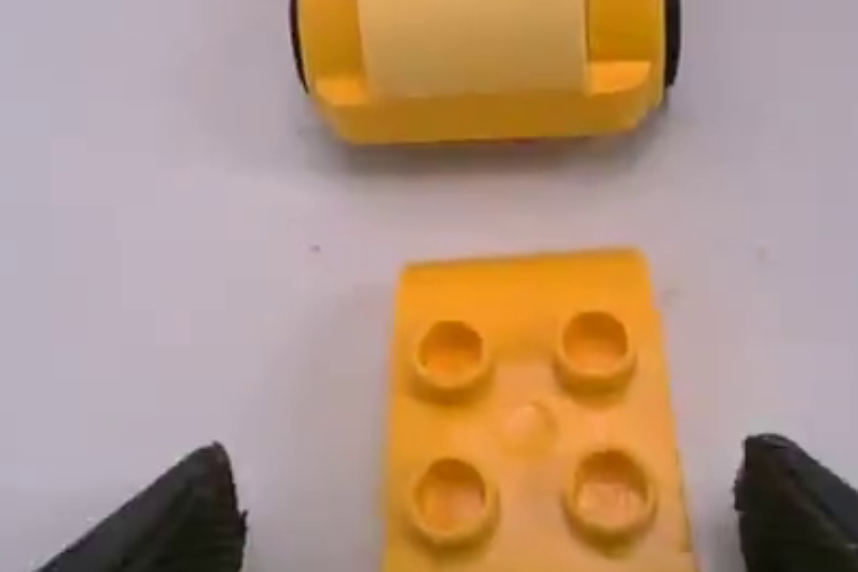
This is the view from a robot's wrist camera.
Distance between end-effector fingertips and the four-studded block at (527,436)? 10 mm
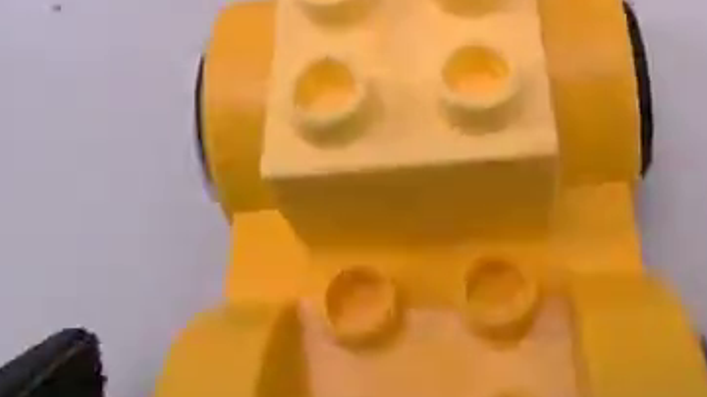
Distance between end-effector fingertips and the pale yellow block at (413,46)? 40 mm
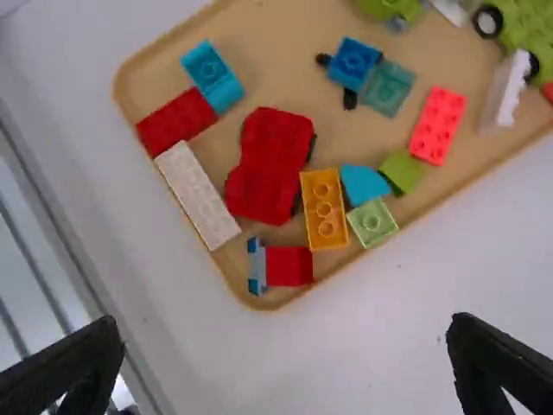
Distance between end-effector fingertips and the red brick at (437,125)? 258 mm
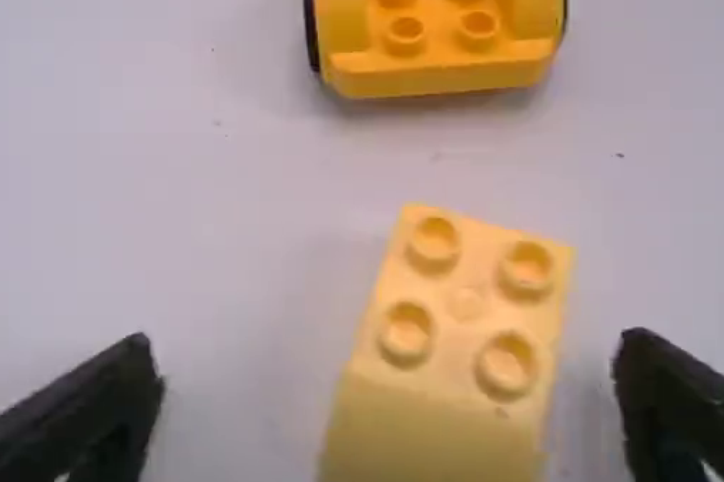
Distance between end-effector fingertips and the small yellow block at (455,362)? 20 mm
